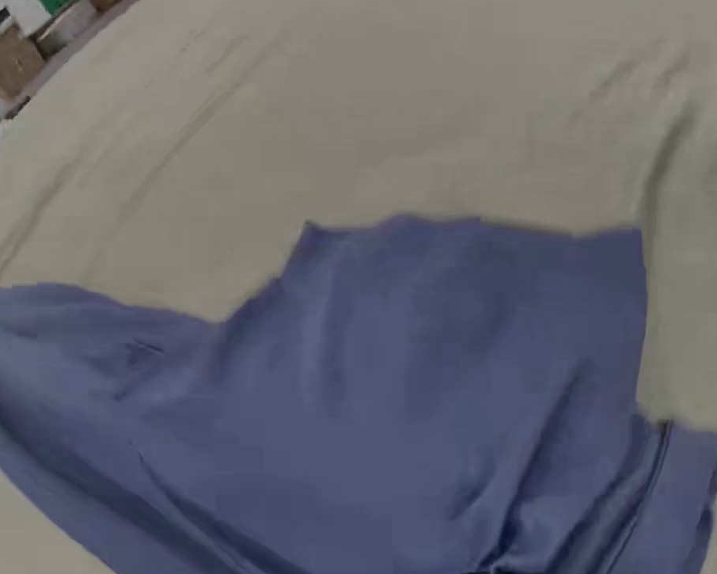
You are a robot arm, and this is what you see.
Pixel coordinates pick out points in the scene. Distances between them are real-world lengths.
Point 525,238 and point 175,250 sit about 22.5 cm from each other.
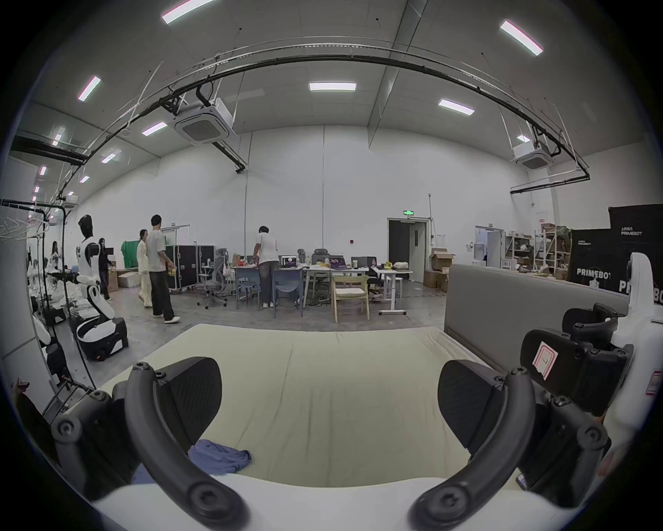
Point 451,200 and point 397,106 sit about 370.8 cm from each other.
